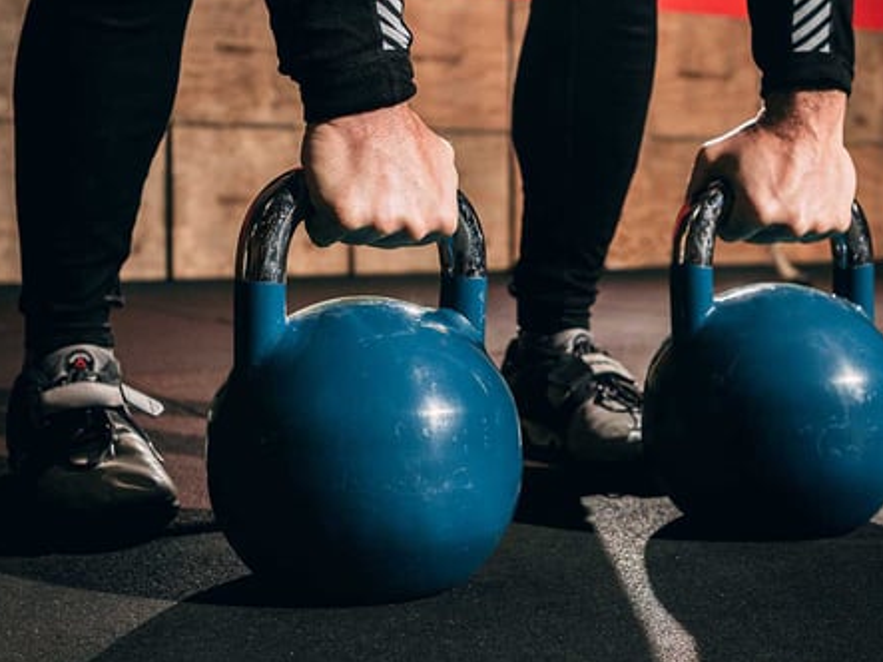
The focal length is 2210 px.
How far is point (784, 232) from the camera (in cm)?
161.2
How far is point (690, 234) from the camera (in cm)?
162.4
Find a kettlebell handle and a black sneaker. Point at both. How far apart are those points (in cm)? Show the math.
Kettlebell handle: at (295, 208), depth: about 147.5 cm
Black sneaker: at (86, 447), depth: about 169.5 cm
Difference across the image: about 24.0 cm
Depth difference = 169.5 - 147.5 = 22.0 cm
Straight-line distance = sqrt(difference across the image^2 + depth difference^2) = sqrt(24.0^2 + 22.0^2) = 32.6 cm
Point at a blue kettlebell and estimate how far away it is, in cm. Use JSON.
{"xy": [361, 425], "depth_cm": 144.4}
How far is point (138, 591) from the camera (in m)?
1.536
